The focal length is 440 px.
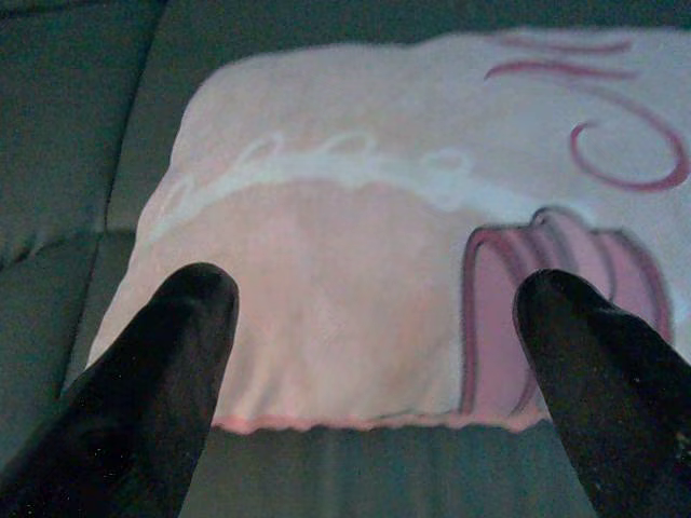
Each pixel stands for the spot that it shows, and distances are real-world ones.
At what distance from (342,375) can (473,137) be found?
0.146 m

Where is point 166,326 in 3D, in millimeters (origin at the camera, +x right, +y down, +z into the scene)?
(-31, 11, 74)

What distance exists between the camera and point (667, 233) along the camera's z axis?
0.204m

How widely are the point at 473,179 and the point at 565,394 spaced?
6.22 inches

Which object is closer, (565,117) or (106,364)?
(106,364)

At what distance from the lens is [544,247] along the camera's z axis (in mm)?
199

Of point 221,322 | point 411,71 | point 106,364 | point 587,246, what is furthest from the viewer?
point 411,71

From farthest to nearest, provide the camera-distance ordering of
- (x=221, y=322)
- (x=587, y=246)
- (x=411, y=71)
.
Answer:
(x=411, y=71) > (x=587, y=246) > (x=221, y=322)

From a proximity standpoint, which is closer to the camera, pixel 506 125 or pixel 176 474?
pixel 176 474

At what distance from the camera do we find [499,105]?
252mm

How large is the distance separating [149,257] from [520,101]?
0.233 m

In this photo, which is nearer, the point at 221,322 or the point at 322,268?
the point at 221,322

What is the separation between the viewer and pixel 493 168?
0.228 metres

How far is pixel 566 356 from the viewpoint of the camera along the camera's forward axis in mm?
83

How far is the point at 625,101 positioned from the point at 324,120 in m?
0.174

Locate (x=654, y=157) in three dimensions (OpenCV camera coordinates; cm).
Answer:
(16.1, -5.4, 22.8)

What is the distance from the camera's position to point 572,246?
0.653 ft

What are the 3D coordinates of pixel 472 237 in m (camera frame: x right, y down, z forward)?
(0.059, -0.010, 0.210)

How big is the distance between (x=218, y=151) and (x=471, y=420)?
0.694ft

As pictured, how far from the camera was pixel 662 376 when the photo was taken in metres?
0.063

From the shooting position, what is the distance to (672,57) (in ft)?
0.877

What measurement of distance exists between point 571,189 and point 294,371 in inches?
6.46

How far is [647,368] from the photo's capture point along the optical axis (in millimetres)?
65
